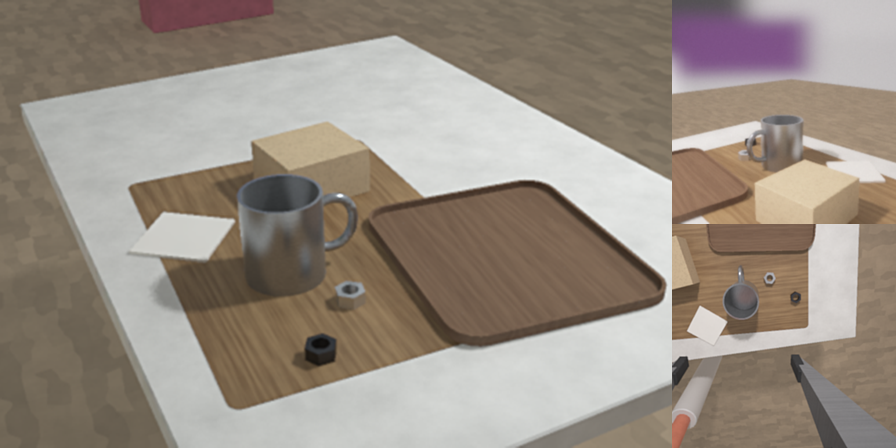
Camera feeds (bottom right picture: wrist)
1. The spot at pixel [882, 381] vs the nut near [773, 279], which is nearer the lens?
nut near [773, 279]
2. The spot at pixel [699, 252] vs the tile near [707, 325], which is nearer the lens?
spot at pixel [699, 252]
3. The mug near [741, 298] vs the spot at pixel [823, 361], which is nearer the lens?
mug near [741, 298]
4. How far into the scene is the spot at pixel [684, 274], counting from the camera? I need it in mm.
390
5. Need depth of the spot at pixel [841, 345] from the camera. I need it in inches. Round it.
50
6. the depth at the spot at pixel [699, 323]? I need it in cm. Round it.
49
